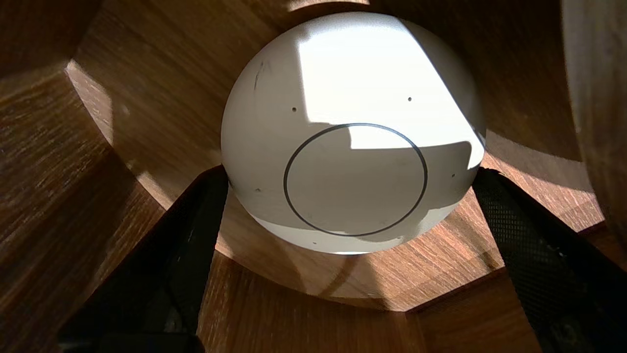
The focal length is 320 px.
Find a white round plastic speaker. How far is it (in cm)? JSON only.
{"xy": [353, 128], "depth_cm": 8.7}
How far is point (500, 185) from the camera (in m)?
0.095
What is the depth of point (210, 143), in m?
0.150
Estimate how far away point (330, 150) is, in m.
0.090
